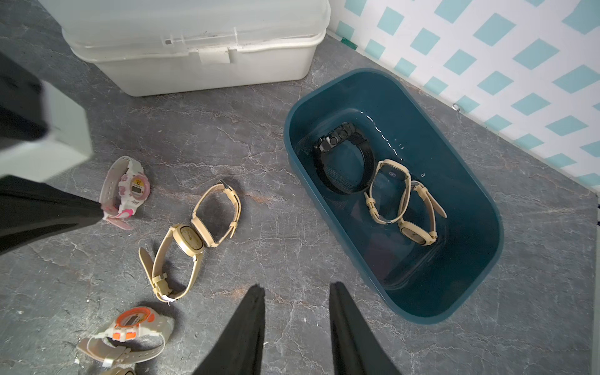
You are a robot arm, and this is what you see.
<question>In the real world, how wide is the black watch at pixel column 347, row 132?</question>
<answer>7.9 cm, roughly.</answer>
